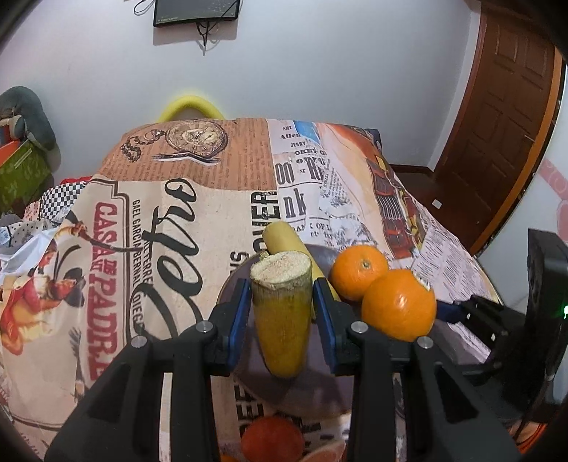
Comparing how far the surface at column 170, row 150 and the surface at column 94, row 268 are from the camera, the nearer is the surface at column 94, row 268.
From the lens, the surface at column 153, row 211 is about 27.6 centimetres away.
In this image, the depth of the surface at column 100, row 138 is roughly 85.3 centimetres.
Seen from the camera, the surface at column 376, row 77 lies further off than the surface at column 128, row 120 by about 22.8 centimetres.
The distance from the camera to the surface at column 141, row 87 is 78.2 centimetres.
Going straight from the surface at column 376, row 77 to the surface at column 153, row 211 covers 149.0 centimetres.
